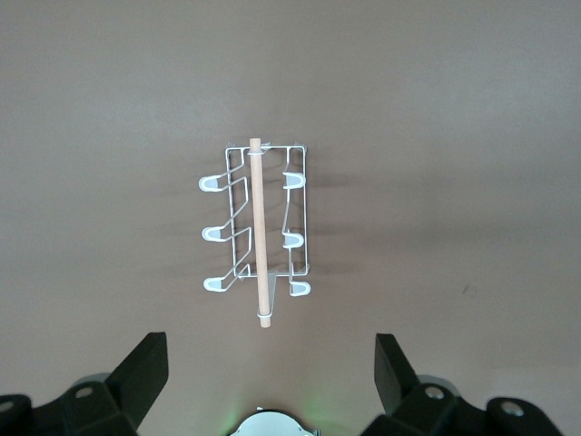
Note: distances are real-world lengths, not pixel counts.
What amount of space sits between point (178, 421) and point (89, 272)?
0.35 m

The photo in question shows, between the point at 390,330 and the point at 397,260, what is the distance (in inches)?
5.56

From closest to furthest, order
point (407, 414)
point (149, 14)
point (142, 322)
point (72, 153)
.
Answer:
1. point (407, 414)
2. point (149, 14)
3. point (72, 153)
4. point (142, 322)

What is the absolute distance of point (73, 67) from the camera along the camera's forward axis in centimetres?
56.5

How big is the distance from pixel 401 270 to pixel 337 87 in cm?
34.1

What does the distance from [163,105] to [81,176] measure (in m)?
0.19

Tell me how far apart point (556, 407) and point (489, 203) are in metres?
0.46

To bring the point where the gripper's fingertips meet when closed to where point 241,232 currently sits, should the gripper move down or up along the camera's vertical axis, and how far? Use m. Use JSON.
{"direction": "up", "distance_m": 0.042}

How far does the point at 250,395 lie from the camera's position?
705mm

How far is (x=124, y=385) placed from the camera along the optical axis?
0.375 ft

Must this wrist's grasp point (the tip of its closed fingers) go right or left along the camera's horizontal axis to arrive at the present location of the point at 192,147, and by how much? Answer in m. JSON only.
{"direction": "left", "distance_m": 0.161}

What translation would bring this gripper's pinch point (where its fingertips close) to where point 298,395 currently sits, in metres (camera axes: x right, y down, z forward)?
(0.020, 0.288, 0.541)

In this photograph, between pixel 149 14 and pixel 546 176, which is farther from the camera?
pixel 546 176

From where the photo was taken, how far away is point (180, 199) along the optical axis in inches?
24.20

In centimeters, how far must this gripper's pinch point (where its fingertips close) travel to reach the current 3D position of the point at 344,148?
47.9

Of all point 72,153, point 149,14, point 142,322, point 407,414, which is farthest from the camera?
point 142,322

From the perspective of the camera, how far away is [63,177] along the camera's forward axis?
60.5 cm

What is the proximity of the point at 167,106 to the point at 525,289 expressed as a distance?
721 mm

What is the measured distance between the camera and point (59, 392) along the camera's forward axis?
702 mm

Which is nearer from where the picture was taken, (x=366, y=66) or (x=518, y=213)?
(x=366, y=66)

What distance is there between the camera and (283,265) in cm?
64.1

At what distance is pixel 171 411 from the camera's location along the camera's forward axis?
71.3cm

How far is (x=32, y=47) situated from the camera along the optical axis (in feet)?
1.83

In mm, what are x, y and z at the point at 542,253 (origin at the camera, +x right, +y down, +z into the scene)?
(456, 59, 638)

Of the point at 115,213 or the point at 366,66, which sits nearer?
the point at 366,66

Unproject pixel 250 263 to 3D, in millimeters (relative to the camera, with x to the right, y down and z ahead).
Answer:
(-79, 76, 641)

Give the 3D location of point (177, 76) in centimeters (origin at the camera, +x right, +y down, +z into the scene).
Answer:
(-18.8, -23.6, 56.8)
